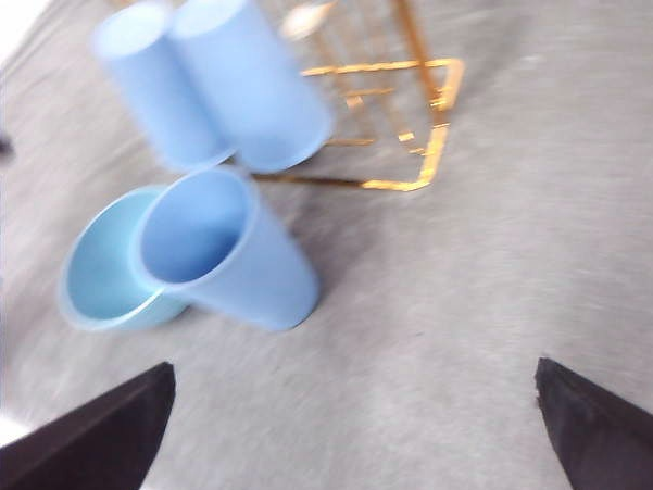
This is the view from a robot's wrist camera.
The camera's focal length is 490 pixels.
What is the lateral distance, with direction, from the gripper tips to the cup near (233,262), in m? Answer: 0.067m left.
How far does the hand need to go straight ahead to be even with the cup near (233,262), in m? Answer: ~0.142m.
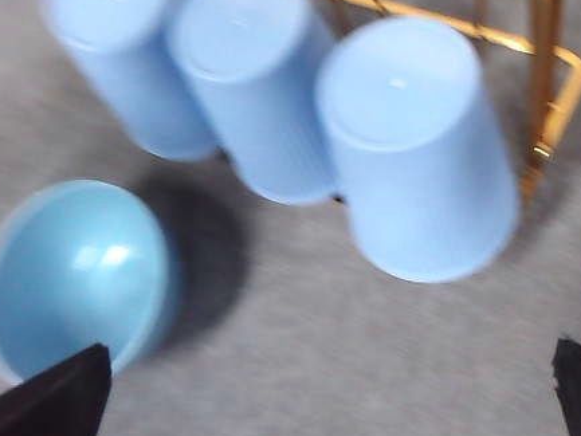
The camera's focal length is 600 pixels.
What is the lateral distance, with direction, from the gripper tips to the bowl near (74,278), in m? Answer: 0.165m left.
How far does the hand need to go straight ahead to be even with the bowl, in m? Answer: ~0.243m.
